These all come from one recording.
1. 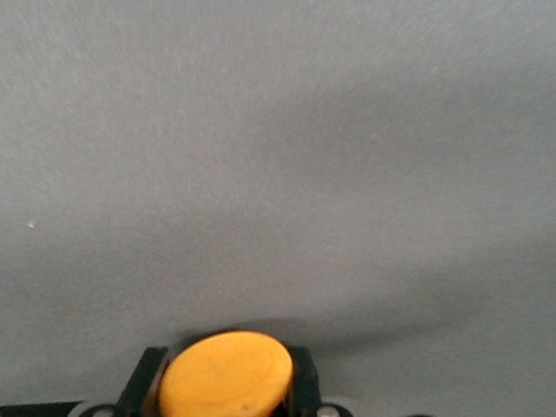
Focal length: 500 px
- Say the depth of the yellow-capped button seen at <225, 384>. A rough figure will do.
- Roughly 0.14 m from the viewpoint.
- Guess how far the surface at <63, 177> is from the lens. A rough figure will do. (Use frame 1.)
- Somewhere near 0.15 m.
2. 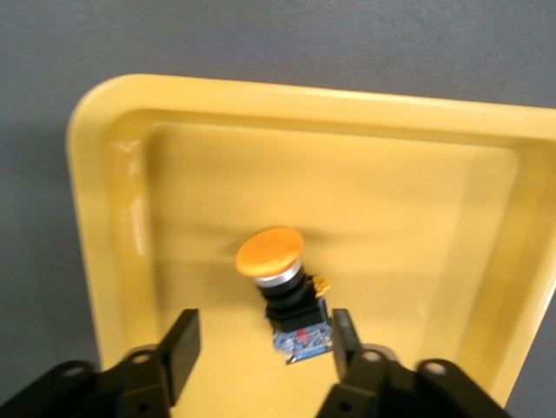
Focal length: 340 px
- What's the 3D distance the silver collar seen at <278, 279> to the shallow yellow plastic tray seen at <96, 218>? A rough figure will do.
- Approximately 0.10 m.
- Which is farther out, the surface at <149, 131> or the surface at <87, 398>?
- That's the surface at <149, 131>.
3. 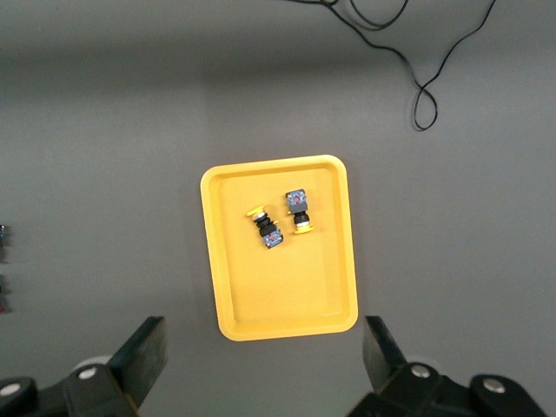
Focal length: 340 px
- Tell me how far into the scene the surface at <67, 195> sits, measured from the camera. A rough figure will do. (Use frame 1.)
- Close to 0.15 m.
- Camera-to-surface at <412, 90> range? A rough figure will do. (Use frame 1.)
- It's 0.15 m away.
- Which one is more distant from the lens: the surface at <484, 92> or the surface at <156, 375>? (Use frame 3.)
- I'd go with the surface at <484, 92>.
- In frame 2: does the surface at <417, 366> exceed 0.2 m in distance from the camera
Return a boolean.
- False
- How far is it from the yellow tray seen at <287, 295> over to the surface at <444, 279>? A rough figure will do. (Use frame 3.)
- Around 0.31 m, point to point.
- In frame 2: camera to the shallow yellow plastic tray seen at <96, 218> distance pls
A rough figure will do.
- Close to 0.16 m.
